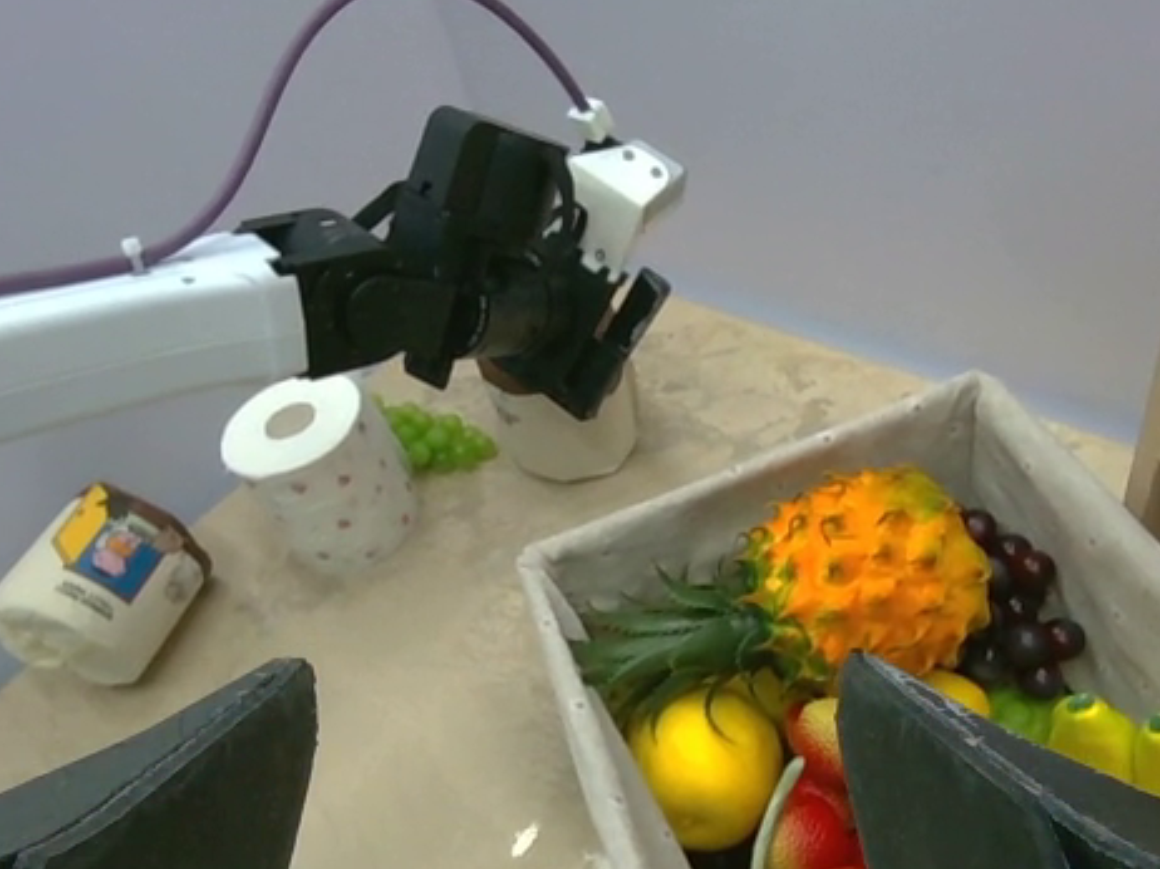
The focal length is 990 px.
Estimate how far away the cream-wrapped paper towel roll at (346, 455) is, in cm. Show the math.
Actual size ~ 10.5 cm
Edges: (271, 513), (387, 425)
Size in the image = sqrt((387 - 271)**2 + (513 - 425)**2) = 146 px
Depth = focal length * actual size / size in the image = 990 * 10.5 / 146 = 71.2 cm
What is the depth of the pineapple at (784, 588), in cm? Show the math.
Actual size ~ 18.3 cm
Edges: (585, 620), (984, 558)
Size in the image = sqrt((984 - 585)**2 + (620 - 558)**2) = 404 px
Depth = focal length * actual size / size in the image = 990 * 18.3 / 404 = 44.8 cm
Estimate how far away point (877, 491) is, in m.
0.429
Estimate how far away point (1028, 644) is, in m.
0.460
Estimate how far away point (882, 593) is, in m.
0.409
